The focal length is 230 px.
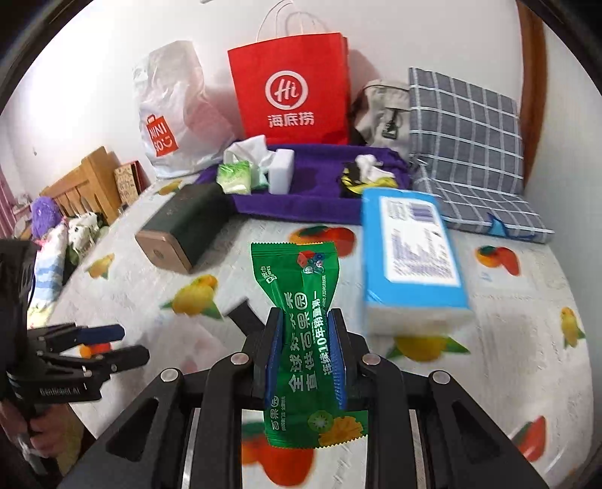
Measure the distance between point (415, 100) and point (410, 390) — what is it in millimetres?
407

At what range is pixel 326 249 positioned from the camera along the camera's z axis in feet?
0.48

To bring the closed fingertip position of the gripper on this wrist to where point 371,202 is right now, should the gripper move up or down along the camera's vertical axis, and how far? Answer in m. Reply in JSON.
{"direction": "up", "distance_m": 0.093}

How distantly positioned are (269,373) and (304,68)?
466mm

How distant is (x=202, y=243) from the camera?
0.922ft

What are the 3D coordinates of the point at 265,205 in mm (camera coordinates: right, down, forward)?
(-54, -67, 304)

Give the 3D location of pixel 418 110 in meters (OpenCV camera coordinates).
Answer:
(0.185, -0.240, 0.295)

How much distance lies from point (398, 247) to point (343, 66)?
367 mm

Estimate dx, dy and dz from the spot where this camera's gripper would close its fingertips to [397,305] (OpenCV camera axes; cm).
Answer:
(6.4, -0.1, 2.5)

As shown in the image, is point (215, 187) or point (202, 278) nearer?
point (202, 278)

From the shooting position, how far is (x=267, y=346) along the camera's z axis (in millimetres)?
87

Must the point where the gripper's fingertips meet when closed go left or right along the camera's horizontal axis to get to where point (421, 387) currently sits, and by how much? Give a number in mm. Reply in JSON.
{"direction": "right", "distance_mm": 40}

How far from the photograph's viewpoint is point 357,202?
0.918ft

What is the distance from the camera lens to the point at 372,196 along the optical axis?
0.24 m

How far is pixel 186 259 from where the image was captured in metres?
0.25

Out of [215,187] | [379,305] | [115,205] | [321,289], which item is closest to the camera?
[321,289]

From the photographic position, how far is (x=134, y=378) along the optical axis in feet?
0.55

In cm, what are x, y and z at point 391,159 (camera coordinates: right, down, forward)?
(14.4, -16.3, 35.1)

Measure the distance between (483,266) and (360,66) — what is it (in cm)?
48.5

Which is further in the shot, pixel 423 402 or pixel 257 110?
pixel 257 110

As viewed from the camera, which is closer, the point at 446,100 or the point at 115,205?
the point at 446,100

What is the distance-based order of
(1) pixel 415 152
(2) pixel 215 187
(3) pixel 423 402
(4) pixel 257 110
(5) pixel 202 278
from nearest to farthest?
(3) pixel 423 402, (5) pixel 202 278, (2) pixel 215 187, (1) pixel 415 152, (4) pixel 257 110

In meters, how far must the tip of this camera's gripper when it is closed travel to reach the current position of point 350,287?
0.12

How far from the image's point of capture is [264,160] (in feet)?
1.31

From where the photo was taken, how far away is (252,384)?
70mm

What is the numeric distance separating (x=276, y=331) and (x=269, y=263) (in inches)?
1.87

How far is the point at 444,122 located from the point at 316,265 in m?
0.36
